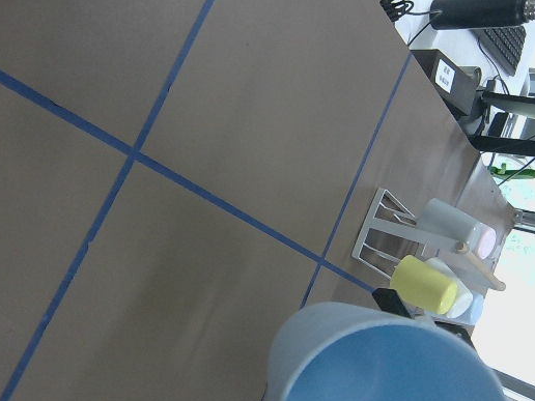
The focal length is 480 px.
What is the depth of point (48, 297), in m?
0.470
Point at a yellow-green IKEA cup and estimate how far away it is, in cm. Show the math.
Position in the image: (419, 284)
Edge pixels: (413, 304), (434, 269)
Apparent size = sqrt((434 - 413)^2 + (304 - 269)^2) = 41 px
True size ≈ 6.5 cm
Distance from the camera = focal length * true size / apparent size = 480 * 6.5 / 41 = 76.1 cm
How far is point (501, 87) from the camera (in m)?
1.394
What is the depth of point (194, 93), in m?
0.545
